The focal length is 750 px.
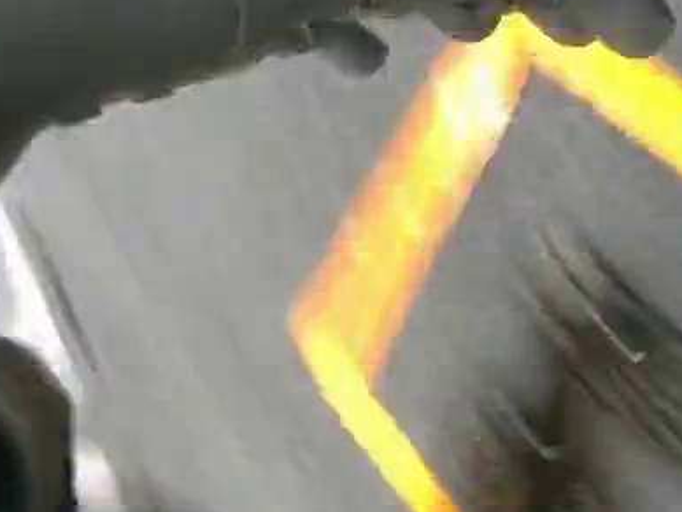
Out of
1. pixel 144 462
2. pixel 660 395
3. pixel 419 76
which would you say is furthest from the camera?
pixel 144 462

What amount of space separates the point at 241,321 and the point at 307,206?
0.151m

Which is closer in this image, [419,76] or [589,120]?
[589,120]

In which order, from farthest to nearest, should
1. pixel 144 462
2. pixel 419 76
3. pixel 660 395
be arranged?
pixel 144 462, pixel 419 76, pixel 660 395

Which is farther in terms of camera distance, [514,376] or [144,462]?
[144,462]

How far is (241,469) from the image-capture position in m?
0.754

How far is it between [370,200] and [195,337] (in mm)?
326

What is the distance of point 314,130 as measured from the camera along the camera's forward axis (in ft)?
2.223

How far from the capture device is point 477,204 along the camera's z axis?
0.490 meters

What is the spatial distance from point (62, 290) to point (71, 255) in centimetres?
5.8

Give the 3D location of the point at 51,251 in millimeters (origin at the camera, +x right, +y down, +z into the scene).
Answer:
(-377, -9, 1085)

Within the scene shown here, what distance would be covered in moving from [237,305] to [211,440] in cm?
14.6

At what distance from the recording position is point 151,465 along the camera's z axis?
90.7 cm

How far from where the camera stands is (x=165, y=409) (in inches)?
34.78

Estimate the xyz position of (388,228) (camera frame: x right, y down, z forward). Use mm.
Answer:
(38, -21, 575)

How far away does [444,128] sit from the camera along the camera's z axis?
1.694 feet

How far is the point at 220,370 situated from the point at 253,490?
0.125m

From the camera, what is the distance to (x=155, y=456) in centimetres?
90.1

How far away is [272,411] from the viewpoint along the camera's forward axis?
71.8 centimetres

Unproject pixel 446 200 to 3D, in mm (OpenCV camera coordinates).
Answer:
(74, -39, 519)

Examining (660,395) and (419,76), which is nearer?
(660,395)

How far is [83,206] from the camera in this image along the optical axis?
101.0 centimetres

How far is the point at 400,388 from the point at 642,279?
0.220 meters
